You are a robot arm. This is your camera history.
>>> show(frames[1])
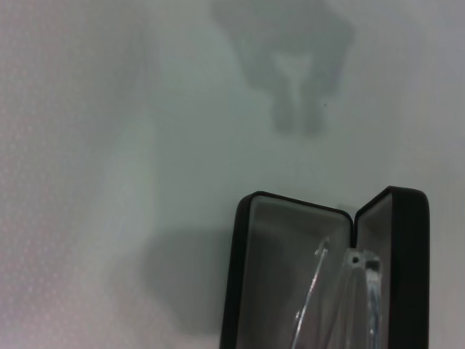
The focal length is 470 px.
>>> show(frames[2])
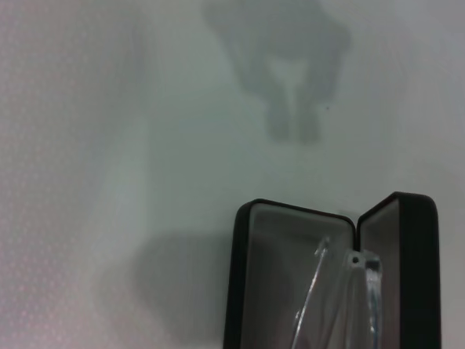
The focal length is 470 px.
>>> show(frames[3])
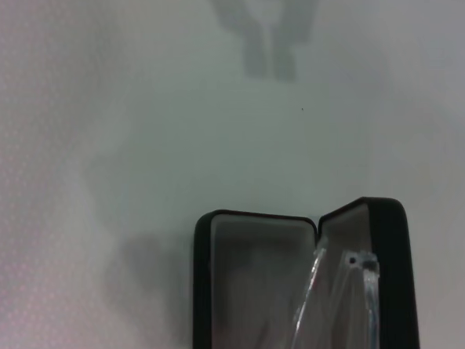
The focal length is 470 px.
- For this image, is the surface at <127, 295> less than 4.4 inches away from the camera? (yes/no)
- No.
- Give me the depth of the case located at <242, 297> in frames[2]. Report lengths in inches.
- Around 8.9 inches.
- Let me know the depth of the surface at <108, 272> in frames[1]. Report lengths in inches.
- Around 8.8 inches.
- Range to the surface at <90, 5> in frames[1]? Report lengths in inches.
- Around 9.6 inches.
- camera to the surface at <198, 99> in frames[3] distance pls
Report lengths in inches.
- Around 10.1 inches.
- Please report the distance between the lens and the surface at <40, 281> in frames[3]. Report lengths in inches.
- Around 8.0 inches.
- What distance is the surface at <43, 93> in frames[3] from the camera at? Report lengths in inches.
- Around 8.6 inches.
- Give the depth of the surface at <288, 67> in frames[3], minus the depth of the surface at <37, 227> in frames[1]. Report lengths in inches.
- 3.0 inches.
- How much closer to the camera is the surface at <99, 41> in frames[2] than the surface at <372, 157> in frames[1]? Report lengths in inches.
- 2.6 inches.
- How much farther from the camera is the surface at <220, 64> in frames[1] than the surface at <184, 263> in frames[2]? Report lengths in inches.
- 1.5 inches.
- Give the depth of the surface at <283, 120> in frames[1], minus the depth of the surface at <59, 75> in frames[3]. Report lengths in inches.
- 2.3 inches.
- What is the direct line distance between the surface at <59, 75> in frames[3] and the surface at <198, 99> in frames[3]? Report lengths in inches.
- Around 2.8 inches.
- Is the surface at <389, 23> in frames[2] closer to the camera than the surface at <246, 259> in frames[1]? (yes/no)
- No.
